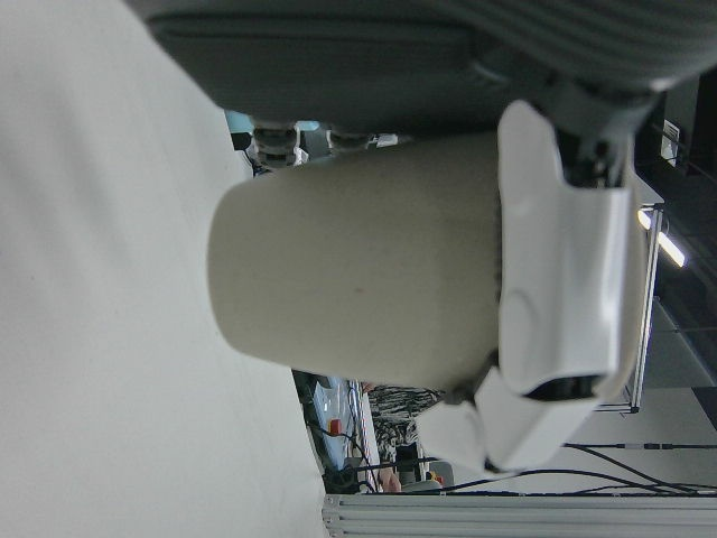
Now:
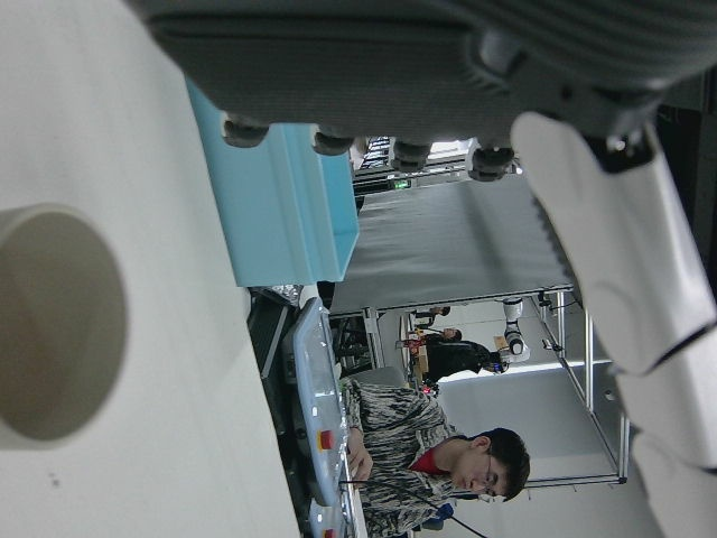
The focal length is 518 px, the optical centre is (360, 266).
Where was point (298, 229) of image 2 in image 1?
hidden
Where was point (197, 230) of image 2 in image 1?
hidden
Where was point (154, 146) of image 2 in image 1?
out of view
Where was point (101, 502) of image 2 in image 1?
[52, 293]
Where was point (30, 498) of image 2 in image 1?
out of view
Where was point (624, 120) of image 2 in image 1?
on the gripper
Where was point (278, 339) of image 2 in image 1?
hidden
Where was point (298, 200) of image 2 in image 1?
hidden
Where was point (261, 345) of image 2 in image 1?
hidden
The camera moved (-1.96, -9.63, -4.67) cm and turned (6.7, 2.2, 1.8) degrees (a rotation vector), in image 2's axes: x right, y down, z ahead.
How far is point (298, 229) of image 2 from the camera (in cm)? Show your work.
Match in image 1: hidden, so can't triangulate
Depth by eye ~ 56.2 cm
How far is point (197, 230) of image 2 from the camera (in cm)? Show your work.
Match in image 1: hidden, so can't triangulate
Depth by eye ~ 50.8 cm
